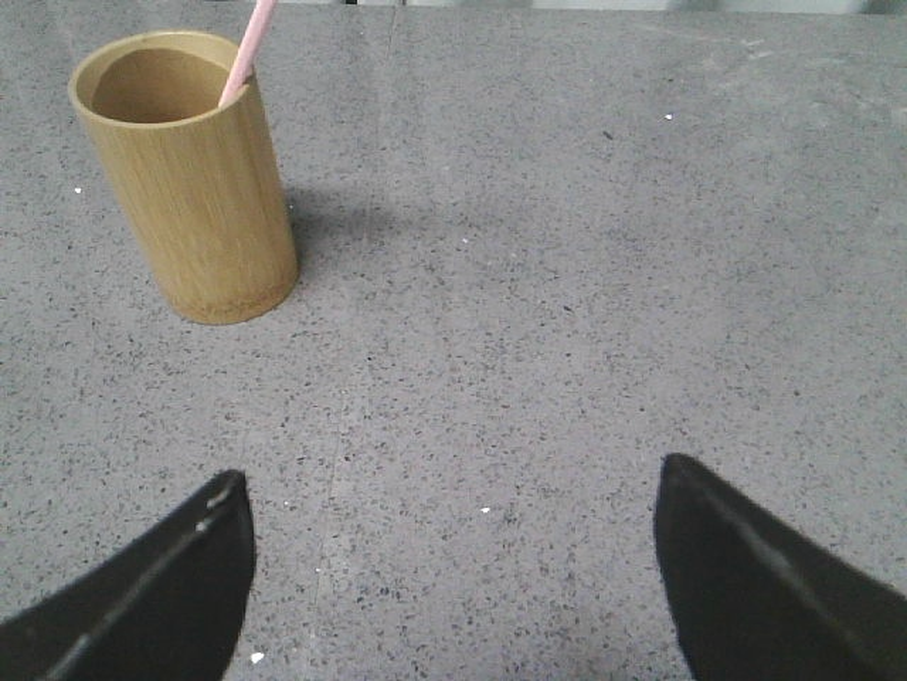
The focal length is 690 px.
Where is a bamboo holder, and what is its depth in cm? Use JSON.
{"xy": [190, 166], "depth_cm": 30.3}
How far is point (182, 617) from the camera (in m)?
0.087
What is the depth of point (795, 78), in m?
0.553
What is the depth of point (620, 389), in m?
0.358
